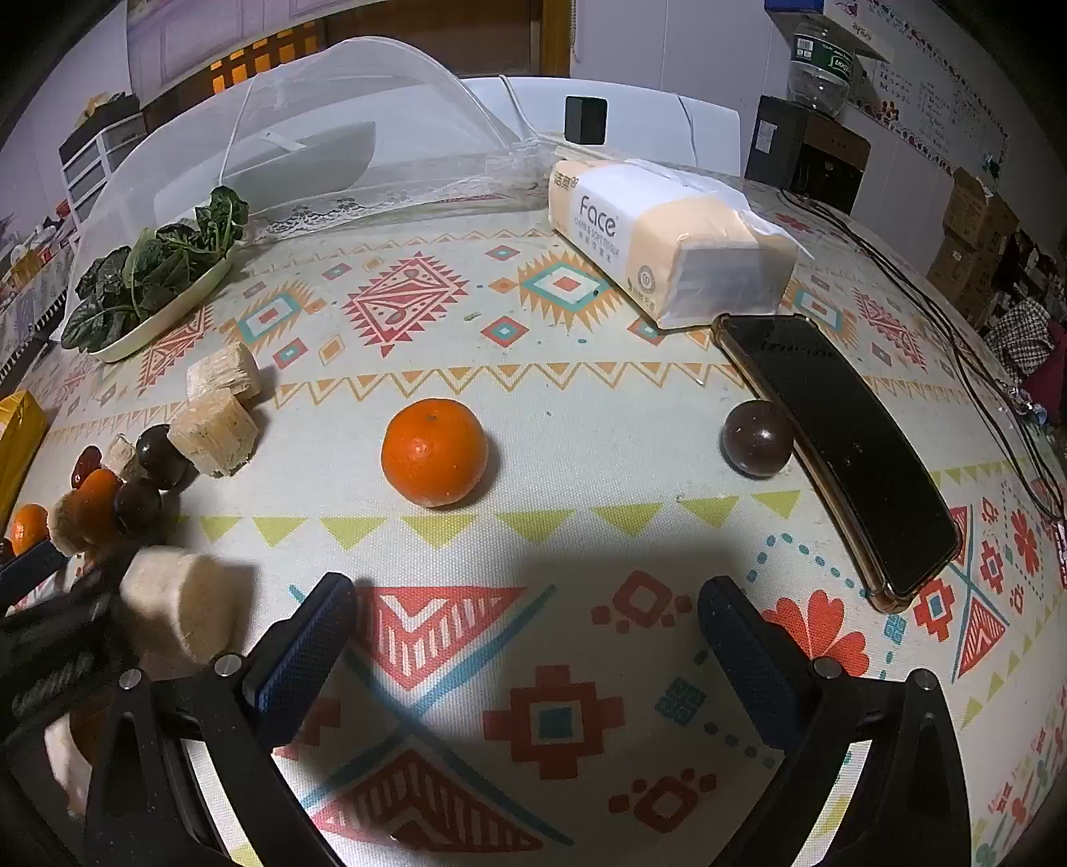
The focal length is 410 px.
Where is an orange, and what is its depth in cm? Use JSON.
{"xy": [435, 449], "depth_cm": 11.3}
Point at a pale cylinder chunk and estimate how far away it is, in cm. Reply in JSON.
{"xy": [213, 431], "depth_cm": 12.3}
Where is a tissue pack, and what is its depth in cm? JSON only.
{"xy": [679, 239], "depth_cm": 14.7}
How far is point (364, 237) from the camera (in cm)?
26.7
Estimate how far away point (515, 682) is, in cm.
10.0
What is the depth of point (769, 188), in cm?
44.2
